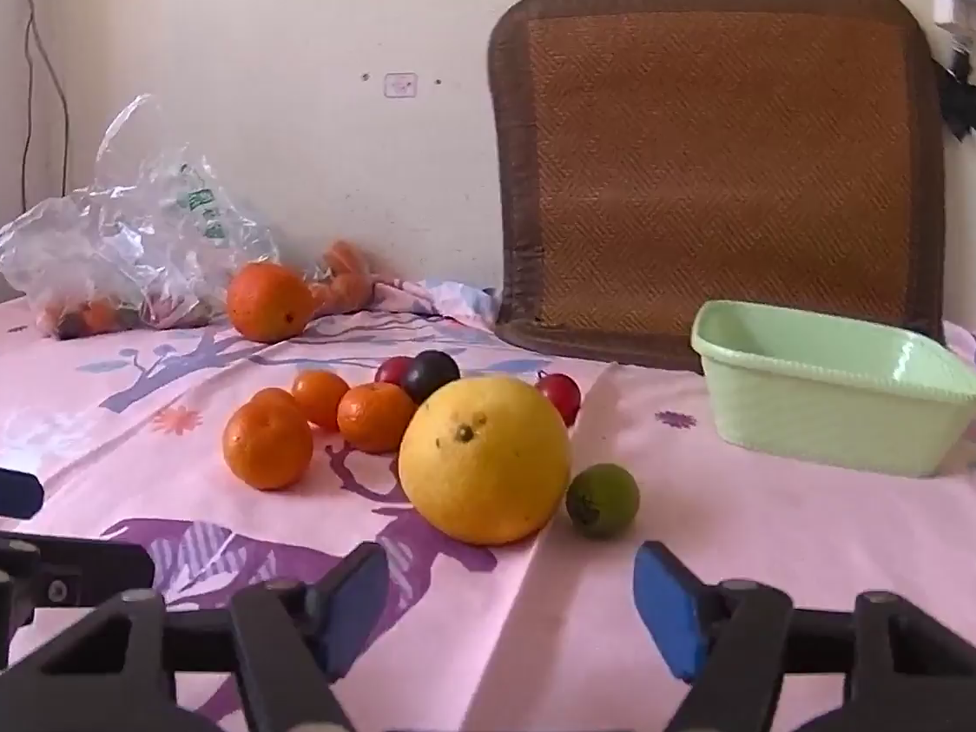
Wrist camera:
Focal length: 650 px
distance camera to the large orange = 45.6cm
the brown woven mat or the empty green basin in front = the empty green basin
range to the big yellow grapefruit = 21.7cm
